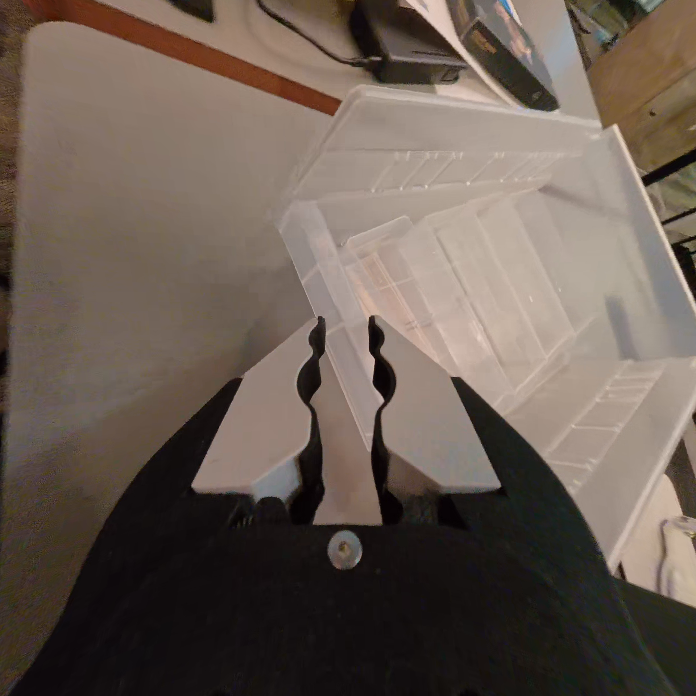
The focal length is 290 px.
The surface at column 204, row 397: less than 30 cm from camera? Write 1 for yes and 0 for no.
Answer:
1
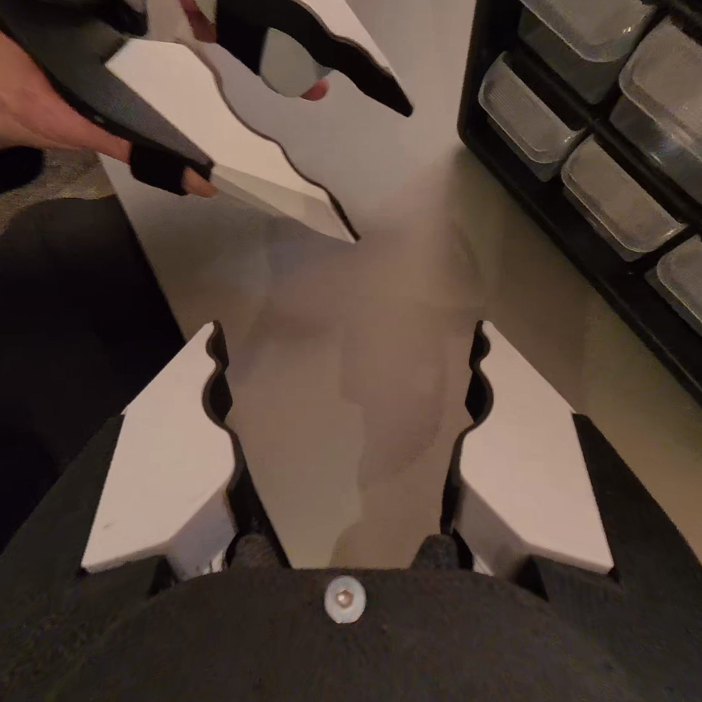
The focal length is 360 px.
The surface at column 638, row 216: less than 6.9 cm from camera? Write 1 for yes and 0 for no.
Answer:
0
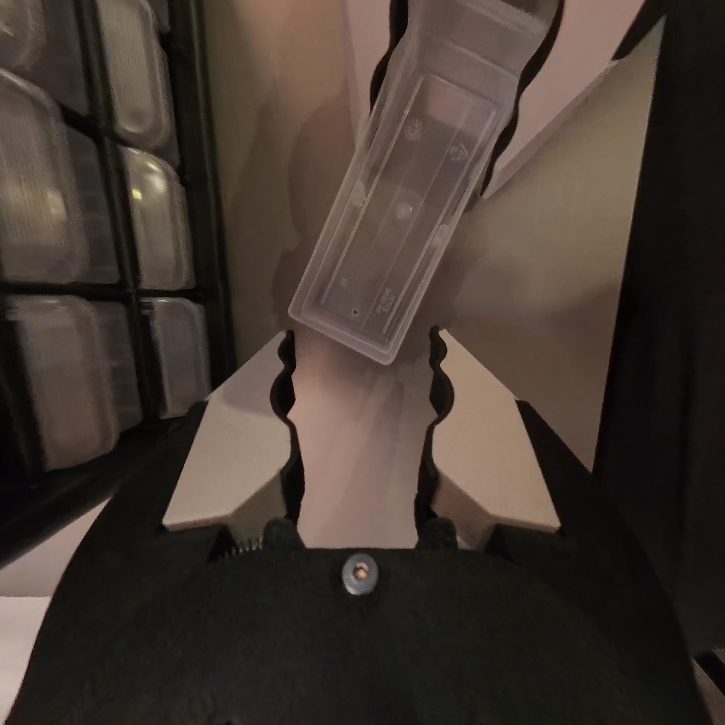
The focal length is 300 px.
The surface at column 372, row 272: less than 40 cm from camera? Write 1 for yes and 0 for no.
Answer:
1
